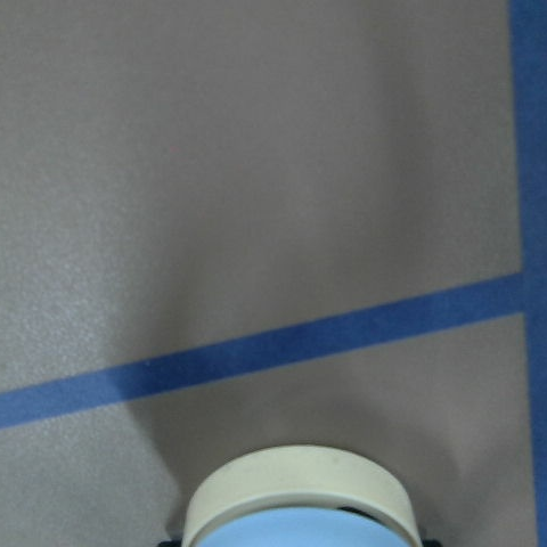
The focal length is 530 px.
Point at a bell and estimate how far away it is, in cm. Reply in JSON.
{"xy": [298, 503], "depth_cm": 11.9}
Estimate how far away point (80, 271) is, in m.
0.114
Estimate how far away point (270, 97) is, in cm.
9.7
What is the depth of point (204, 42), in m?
0.093
